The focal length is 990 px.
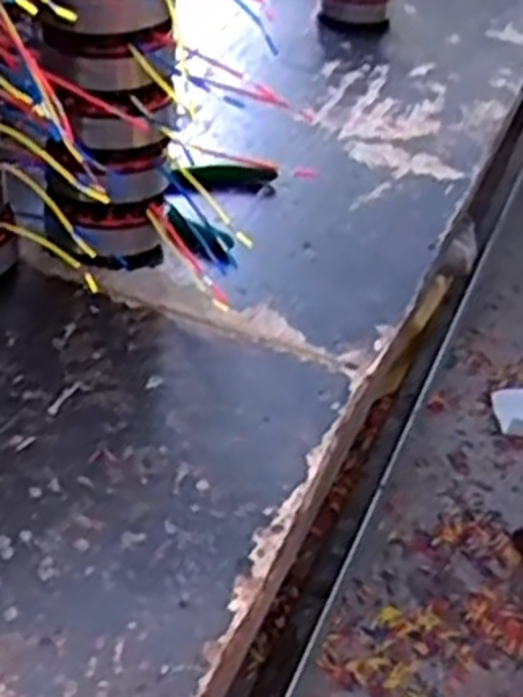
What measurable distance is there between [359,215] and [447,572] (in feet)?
1.96

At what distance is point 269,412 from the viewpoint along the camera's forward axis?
1.922 ft

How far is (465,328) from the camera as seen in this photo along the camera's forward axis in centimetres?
163.9

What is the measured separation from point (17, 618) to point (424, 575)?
2.784 ft

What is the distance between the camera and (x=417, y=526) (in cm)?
128.2

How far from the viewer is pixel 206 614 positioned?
1.514 ft

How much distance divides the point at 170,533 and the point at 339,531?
590 mm

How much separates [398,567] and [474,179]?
54.2cm

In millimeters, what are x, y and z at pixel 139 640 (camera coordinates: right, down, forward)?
(-56, 134, 444)

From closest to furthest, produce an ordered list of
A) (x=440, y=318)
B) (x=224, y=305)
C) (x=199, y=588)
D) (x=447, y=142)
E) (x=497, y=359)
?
(x=199, y=588), (x=224, y=305), (x=447, y=142), (x=440, y=318), (x=497, y=359)

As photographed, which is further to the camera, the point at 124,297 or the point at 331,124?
the point at 331,124

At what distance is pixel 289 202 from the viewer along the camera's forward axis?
0.82 meters

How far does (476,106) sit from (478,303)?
2.396 ft

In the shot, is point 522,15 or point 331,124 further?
point 522,15

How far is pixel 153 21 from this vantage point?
611 millimetres

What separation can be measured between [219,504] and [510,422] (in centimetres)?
97.0

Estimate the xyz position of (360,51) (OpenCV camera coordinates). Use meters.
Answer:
(0.105, -0.320, 1.106)

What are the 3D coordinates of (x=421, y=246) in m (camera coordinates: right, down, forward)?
(0.118, -0.075, 0.761)

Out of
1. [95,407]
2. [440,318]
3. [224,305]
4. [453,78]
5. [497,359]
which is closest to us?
[95,407]

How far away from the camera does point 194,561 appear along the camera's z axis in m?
0.49

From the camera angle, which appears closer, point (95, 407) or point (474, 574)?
point (95, 407)

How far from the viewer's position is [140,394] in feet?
1.93

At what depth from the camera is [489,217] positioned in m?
1.71
